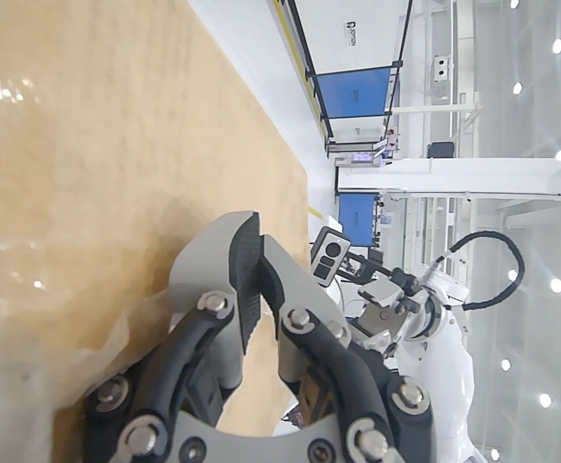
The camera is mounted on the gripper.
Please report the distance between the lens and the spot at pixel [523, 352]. Around 7.90 m.
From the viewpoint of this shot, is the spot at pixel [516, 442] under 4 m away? No.
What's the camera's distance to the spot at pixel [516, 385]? Around 7.89 m.
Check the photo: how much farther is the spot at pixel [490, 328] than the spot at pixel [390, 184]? Around 1.31 m.
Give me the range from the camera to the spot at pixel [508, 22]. Around 7.45 m.
